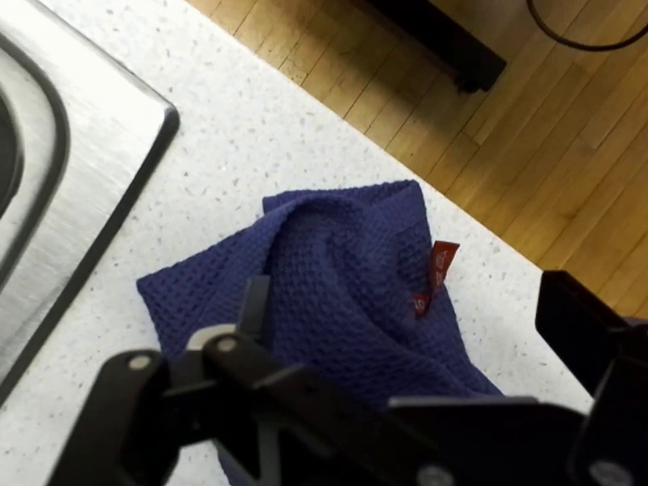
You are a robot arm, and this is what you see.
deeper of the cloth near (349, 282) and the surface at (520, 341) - The surface at (520, 341).
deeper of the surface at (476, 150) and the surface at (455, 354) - The surface at (476, 150).
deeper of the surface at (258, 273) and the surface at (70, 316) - The surface at (70, 316).
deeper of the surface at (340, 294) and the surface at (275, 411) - The surface at (340, 294).
